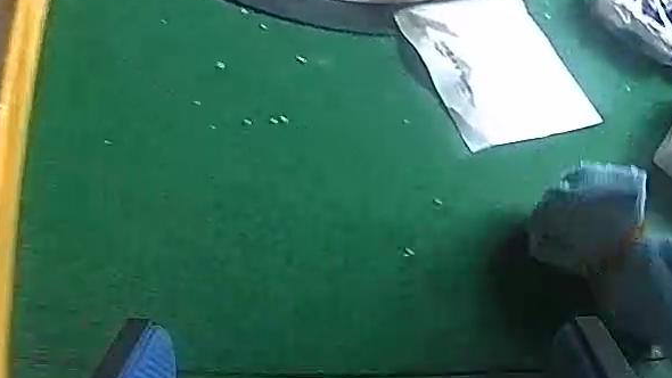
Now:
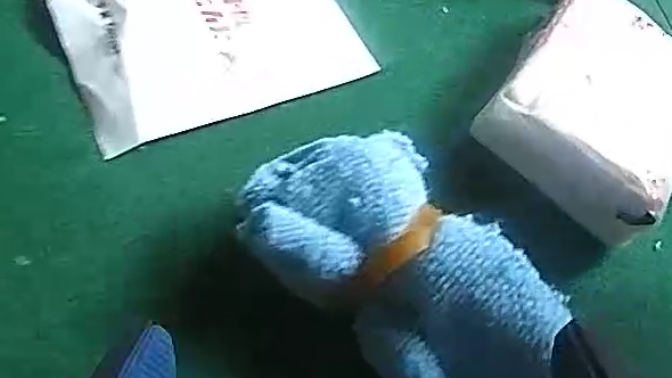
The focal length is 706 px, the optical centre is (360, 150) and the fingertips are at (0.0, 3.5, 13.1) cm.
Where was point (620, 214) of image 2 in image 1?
out of view
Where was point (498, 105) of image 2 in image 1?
[671, 143]
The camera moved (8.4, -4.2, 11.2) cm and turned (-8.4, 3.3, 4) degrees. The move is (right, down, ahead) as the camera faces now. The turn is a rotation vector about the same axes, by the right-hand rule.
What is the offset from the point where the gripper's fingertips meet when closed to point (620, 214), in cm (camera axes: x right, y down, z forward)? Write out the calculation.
Same point in image 1: out of view, so can't triangulate
Depth: about 18.1 cm
Right of the camera: about 7.0 cm
Down from the camera: about 1.7 cm
Offset = (right, down, depth) - fingertips = (7.0, 1.7, 18.1) - (0.0, 3.5, 13.1) = (7.0, -1.8, 5.0) cm
Between the fingers? no
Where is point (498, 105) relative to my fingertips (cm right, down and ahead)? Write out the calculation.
Same point in image 1: (671, 143)
Lens distortion: too large to triangulate
Depth: about 18.3 cm
Right of the camera = (x - centre x) * depth / focal length = (498 - 360) * 18.3 / 706 = 3.6 cm
Down from the camera = (y - centre y) * depth / focal length = (105 - 150) * 18.3 / 706 = -1.2 cm
Offset = (right, down, depth) - fingertips = (3.6, -1.2, 18.3) - (0.0, 3.5, 13.1) = (3.6, -4.7, 5.2) cm
Between the fingers? no
